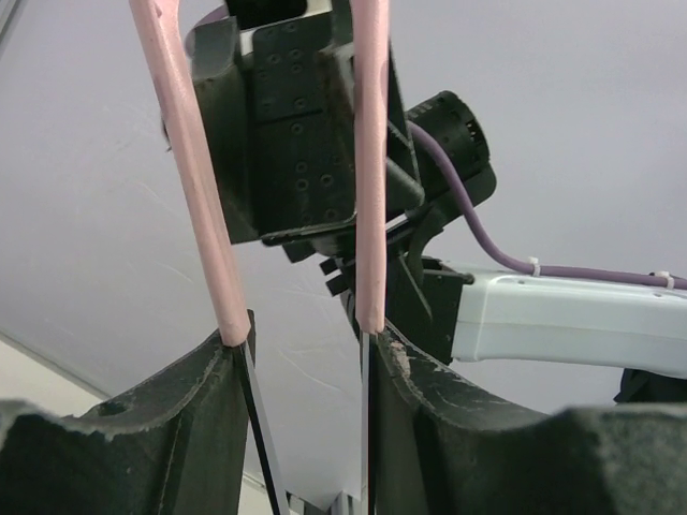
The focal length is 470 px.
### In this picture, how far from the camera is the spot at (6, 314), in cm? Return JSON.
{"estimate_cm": 62.4}

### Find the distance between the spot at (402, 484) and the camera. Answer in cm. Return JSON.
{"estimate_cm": 7.8}

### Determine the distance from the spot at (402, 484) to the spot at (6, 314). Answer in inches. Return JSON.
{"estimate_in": 28.9}

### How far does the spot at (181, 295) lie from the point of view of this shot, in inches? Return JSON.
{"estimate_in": 24.9}

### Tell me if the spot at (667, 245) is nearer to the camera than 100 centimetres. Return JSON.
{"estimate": true}

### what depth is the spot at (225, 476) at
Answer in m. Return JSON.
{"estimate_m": 0.088}

